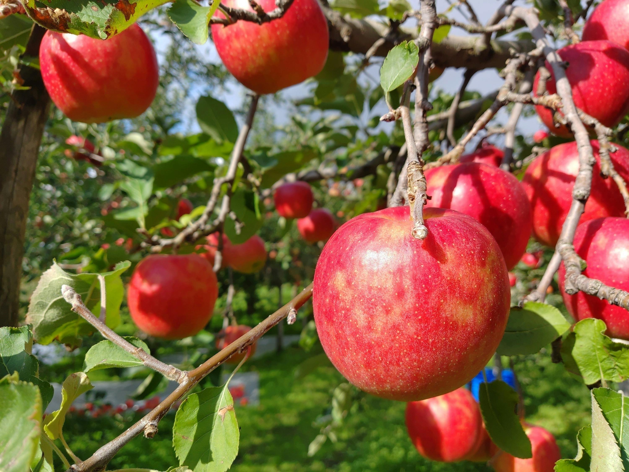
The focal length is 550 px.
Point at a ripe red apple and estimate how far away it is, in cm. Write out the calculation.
Pixel: (411, 303)
Opposite edges: (316, 323), (507, 278)
Apparent size = √((507 - 316)² + (323 - 278)²) = 196 px
Actual size ≈ 8.0 cm
Depth = focal length × actual size / apparent size = 550 × 8.0 / 196 = 22.4 cm
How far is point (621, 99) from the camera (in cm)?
36.9
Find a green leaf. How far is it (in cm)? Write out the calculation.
Pixel: (60, 311)
Opposite edges: (29, 322), (130, 264)
Apparent size = √((130 - 29)² + (322 - 264)²) = 116 px
Actual size ≈ 6.7 cm
Depth = focal length × actual size / apparent size = 550 × 6.7 / 116 = 31.8 cm
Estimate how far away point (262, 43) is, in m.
0.367
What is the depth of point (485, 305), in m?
0.224
